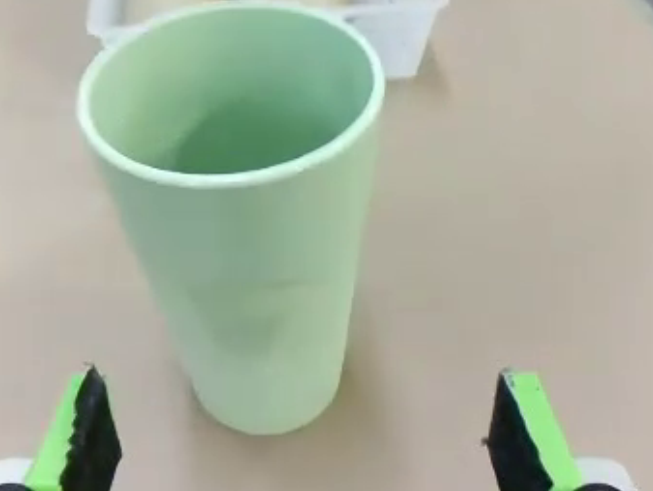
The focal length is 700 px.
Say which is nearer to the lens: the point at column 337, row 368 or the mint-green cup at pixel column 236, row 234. mint-green cup at pixel column 236, row 234
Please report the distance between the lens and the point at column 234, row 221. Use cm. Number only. 17.1
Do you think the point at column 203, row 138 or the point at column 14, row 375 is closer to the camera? point at column 203, row 138
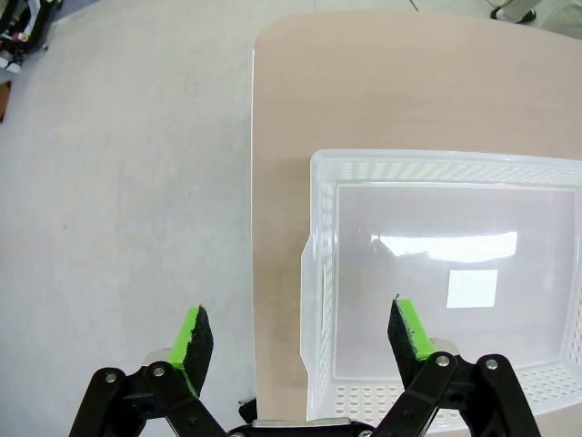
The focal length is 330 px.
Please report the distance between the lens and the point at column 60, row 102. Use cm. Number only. 137.0
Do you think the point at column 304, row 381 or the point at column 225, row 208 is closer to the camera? point at column 304, row 381
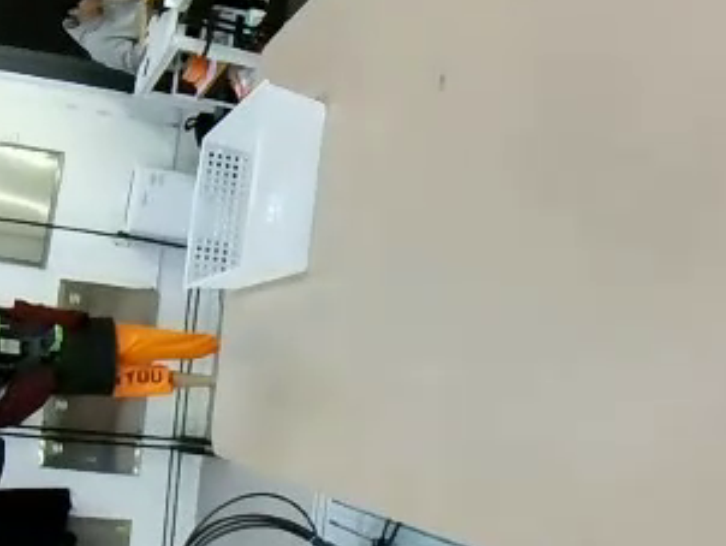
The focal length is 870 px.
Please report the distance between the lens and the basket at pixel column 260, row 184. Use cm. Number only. 93.1
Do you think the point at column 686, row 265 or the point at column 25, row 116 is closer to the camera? point at column 686, row 265
